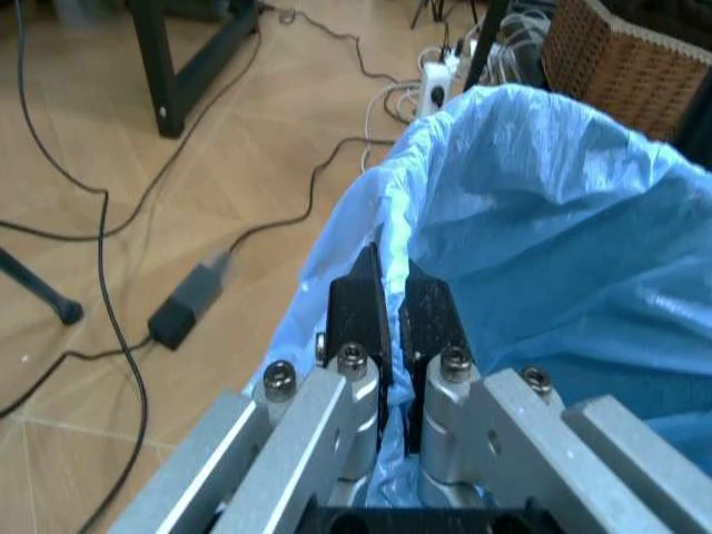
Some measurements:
does the camera sit more than 50 cm from point (x=101, y=220)

yes

What is the distance between the camera and point (x=394, y=280) in cm? Round it.

10

In three-dimensional space, how far apart are point (x=394, y=280) and point (x=91, y=257) in cm? Round it.

81

Find the depth of point (x=38, y=251). Give it in cm. Round it.

70

Let me know the depth of point (x=347, y=85). Give it in cm. Round it.

126

